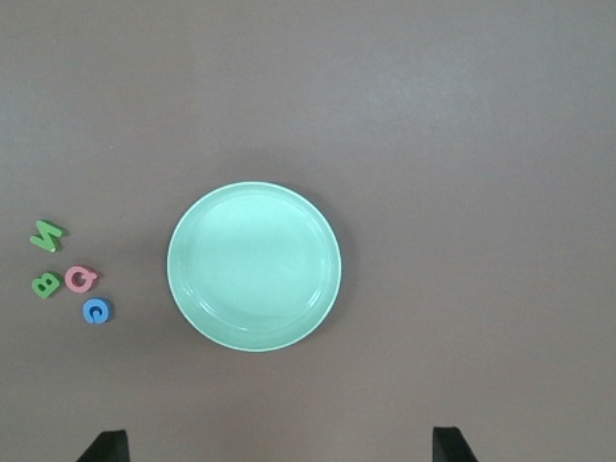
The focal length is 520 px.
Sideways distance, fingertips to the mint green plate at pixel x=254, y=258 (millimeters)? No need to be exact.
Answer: 56 mm left
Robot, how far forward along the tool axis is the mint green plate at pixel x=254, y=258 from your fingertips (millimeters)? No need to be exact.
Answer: 446 mm
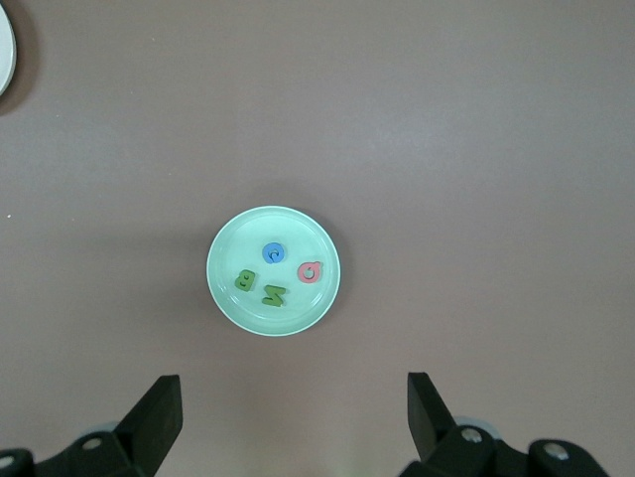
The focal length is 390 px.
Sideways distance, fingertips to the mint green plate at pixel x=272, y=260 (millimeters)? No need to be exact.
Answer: 57 mm left
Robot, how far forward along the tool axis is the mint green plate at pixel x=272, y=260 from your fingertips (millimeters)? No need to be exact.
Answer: 425 mm
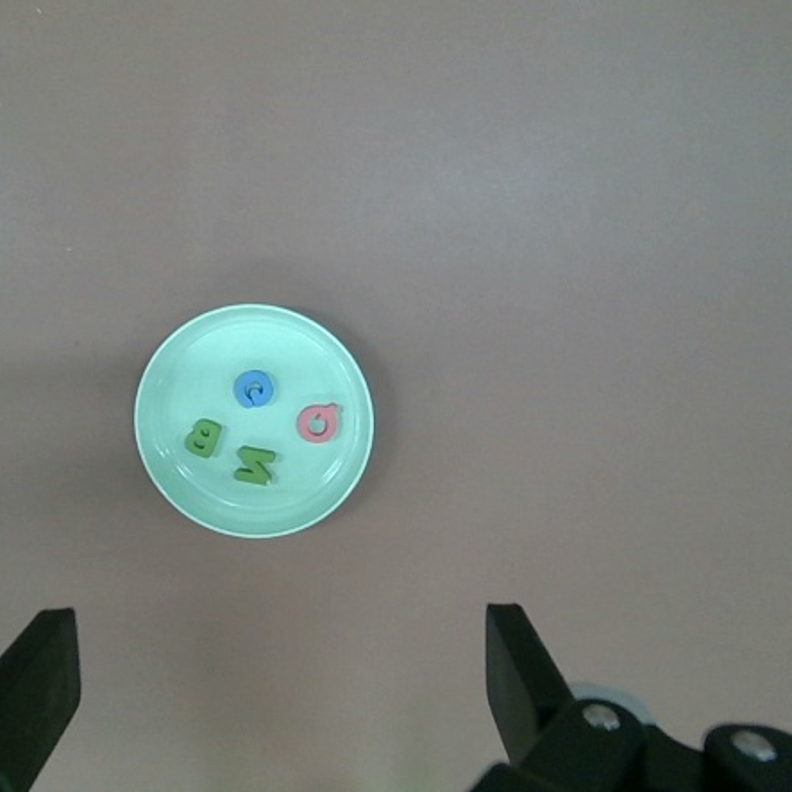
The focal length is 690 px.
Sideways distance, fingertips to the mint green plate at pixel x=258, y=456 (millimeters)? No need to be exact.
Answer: 45 mm left
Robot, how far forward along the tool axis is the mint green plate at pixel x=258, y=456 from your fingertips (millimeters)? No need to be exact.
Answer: 428 mm
